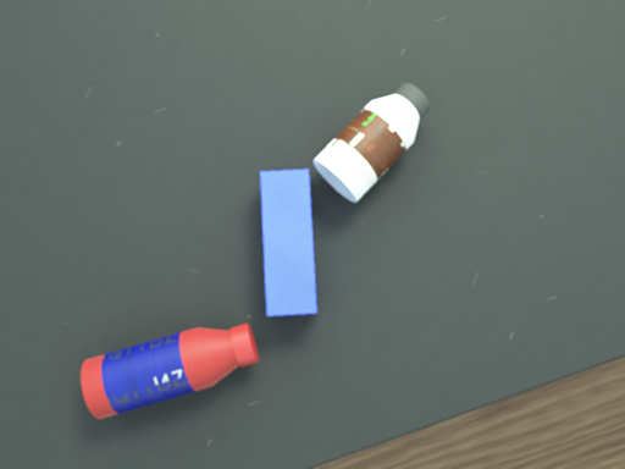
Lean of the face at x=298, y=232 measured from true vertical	90 degrees
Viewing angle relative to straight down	8 degrees
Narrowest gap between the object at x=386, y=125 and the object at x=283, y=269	1cm
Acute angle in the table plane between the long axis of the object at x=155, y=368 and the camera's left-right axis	16 degrees
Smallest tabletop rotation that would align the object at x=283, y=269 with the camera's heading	4 degrees
